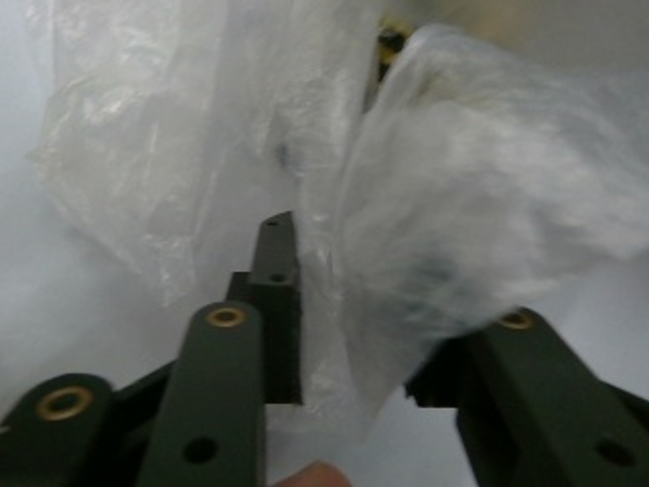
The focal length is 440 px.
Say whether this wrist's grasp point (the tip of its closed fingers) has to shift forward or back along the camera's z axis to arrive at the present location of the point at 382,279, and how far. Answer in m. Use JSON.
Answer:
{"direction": "back", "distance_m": 0.034}

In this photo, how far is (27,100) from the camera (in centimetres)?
11.5

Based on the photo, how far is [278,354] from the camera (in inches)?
3.04

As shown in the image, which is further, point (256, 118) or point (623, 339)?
point (623, 339)

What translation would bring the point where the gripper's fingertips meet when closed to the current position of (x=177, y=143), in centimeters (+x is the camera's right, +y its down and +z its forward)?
(-4.1, -3.4, 0.1)

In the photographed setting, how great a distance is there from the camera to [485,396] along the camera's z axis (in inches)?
2.70

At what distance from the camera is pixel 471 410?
72mm

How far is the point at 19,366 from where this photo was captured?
0.294 ft

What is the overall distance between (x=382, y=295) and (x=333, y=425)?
0.094ft

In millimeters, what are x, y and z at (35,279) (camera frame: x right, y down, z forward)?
(-69, 9, 101)

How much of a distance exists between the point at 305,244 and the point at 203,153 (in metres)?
0.043

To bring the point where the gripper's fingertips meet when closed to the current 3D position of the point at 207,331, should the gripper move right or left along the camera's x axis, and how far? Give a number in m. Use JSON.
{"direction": "left", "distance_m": 0.020}

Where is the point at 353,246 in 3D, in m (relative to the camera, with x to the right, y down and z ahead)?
(0.005, 0.001, 0.085)

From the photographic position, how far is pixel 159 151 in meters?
0.113

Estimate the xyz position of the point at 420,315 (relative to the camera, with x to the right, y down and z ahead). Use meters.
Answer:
(0.016, 0.012, 0.076)

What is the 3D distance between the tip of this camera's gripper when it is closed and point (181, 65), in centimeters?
7.6

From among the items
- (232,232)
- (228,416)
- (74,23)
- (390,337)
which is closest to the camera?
(228,416)

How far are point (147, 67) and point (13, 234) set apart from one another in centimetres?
6.0

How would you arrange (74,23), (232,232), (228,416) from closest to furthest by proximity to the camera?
1. (228,416)
2. (232,232)
3. (74,23)

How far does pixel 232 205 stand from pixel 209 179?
0.010 metres

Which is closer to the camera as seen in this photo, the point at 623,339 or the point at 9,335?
the point at 9,335

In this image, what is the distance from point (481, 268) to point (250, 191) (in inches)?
2.20

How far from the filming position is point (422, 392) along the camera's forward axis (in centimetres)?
8.0

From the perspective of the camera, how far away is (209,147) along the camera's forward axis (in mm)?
113

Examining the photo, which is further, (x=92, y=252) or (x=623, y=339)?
(x=623, y=339)

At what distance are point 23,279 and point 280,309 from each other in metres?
0.067

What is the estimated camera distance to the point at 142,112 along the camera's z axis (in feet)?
0.386
